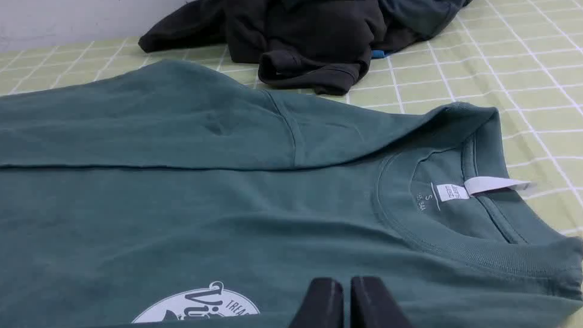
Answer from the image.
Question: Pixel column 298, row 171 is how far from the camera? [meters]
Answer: About 0.410 meters from the camera.

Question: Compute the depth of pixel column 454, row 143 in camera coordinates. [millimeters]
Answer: 414 millimeters.

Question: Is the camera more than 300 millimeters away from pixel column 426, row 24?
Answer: yep

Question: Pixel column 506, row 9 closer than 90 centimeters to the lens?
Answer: yep

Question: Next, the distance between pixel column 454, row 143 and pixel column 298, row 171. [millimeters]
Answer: About 122 millimeters.

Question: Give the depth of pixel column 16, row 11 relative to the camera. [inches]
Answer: Estimated at 30.7 inches.

